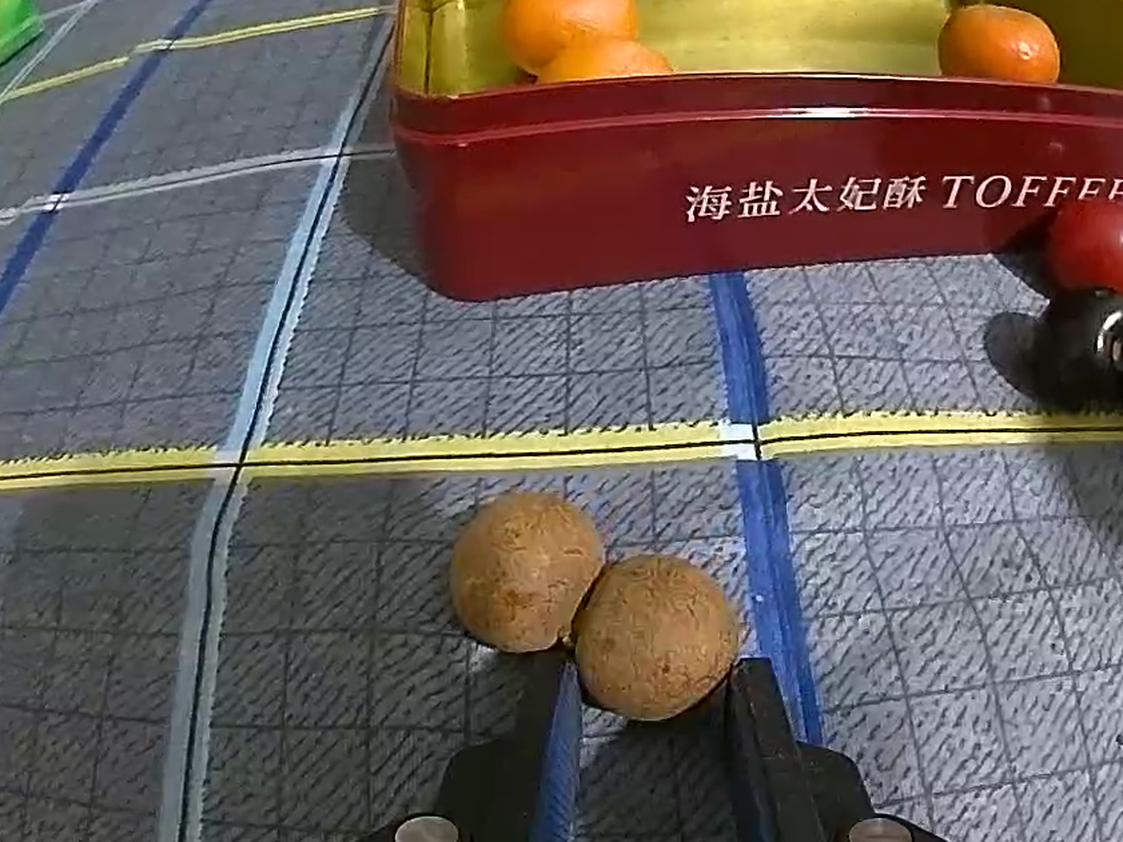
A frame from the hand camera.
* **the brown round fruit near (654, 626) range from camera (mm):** 117
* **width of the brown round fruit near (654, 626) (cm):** 2
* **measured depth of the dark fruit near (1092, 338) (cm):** 15
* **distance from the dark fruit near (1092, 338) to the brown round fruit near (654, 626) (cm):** 11
